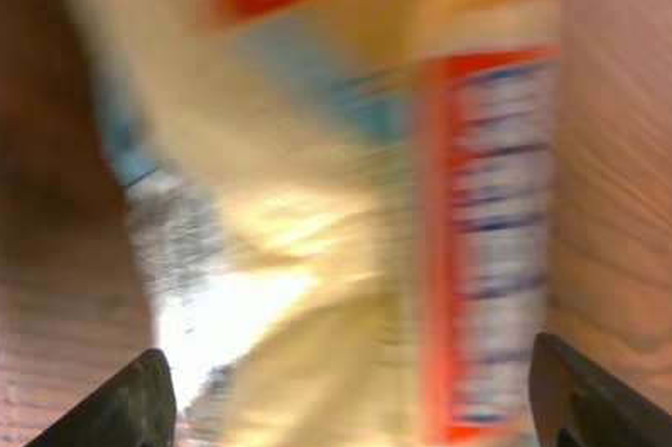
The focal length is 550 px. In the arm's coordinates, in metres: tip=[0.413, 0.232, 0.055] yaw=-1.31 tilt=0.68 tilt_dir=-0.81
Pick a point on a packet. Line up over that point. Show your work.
Packet: at (304, 316)
Where the gripper would land: (215, 304)
Offset right in the picture ≈ 0.026 m
Offset up in the picture ≈ -0.008 m
Picture right, in the arm's axes = (cos(yaw), sin(yaw)) = (cos(-1.31), sin(-1.31)) = (0.258, -0.966)
Picture up, in the arm's axes = (-sin(yaw), cos(yaw)) = (0.966, 0.258)
Move = offset right · picture right + offset up · picture up = 0.026 · (0.258, -0.966) + (-0.008) · (0.966, 0.258) = (-0.001, -0.027) m
Target = tip + move = (0.413, 0.232) + (-0.001, -0.027) = (0.412, 0.205) m
Length of the move = √((-0.001)² + (-0.027)²) = 0.027 m
Already lined up (within 0.02 m)? 0.027 ≥ 0.02, so no
